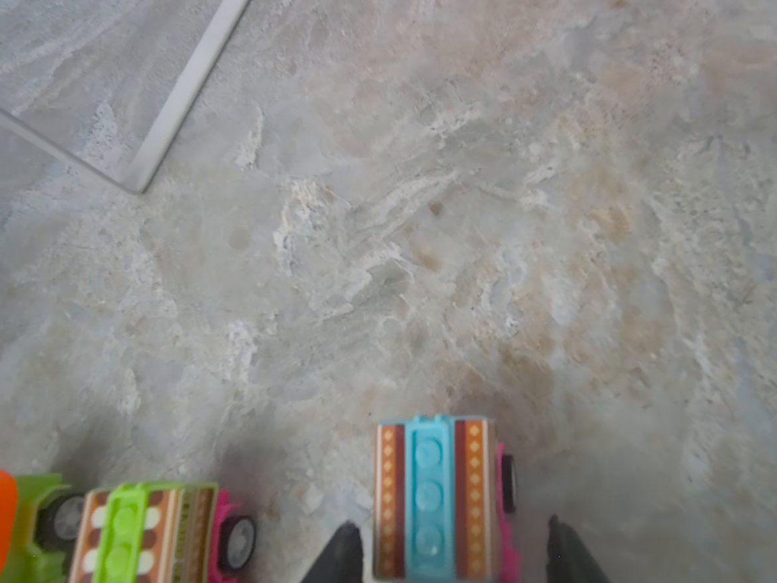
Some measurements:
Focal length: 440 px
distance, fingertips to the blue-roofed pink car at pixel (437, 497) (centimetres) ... 1.5
